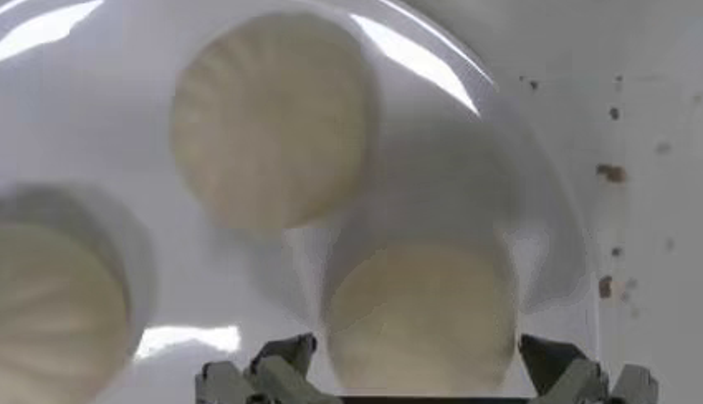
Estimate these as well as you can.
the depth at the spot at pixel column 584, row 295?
23.4 cm
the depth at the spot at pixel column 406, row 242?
24.6 cm
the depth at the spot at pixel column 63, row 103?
23.0 cm
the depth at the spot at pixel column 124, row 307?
23.3 cm
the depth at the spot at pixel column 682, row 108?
26.4 cm
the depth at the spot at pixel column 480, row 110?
23.6 cm
